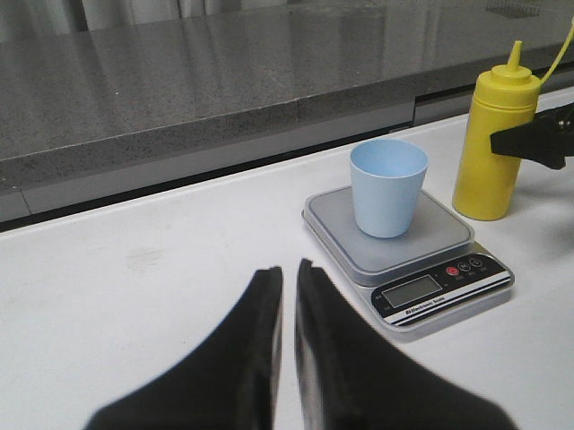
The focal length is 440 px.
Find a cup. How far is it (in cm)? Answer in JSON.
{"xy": [387, 187], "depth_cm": 40.4}
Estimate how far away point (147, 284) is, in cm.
47.0
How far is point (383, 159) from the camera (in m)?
0.458
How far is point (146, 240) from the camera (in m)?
0.531
